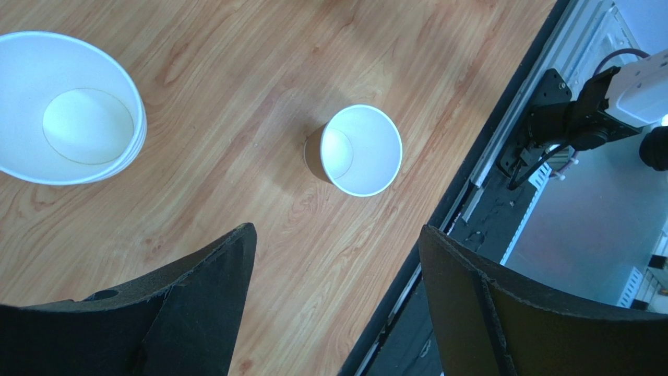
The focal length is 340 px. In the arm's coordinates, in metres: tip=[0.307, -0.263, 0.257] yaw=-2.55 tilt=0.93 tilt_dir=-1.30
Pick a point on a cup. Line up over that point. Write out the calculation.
Cup: pixel (353, 152)
Going straight down, the gripper lands at: (252, 204)
Offset right in the picture ≈ 0.119 m
Offset up in the picture ≈ 0.063 m
Picture right, in the arm's axes = (cos(yaw), sin(yaw)) = (cos(-2.55), sin(-2.55)) = (-0.830, -0.558)
Picture up, in the arm's axes = (-sin(yaw), cos(yaw)) = (0.558, -0.830)
Move = offset right * picture right + offset up * picture up = 0.119 * (-0.830, -0.558) + 0.063 * (0.558, -0.830) = (-0.064, -0.119) m
New position = tip + move = (0.307, -0.263) + (-0.064, -0.119) = (0.243, -0.382) m
Distance to move = sqrt((-0.064)^2 + (-0.119)^2) = 0.135 m
Lined up before moving (within 0.02 m)? 0.135 >= 0.02, so no
